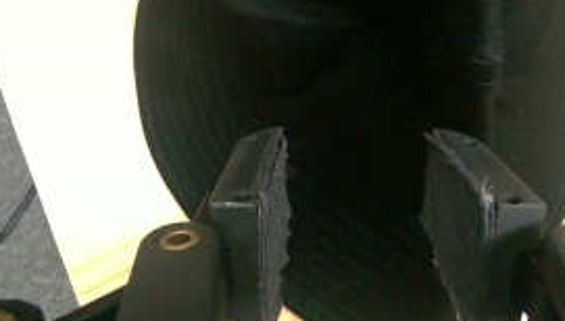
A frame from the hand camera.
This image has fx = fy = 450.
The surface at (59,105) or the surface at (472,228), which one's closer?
surface at (472,228)
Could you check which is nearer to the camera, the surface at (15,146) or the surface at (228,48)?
surface at (228,48)
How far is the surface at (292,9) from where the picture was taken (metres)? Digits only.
0.133
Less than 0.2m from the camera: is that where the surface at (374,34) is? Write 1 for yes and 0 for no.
1
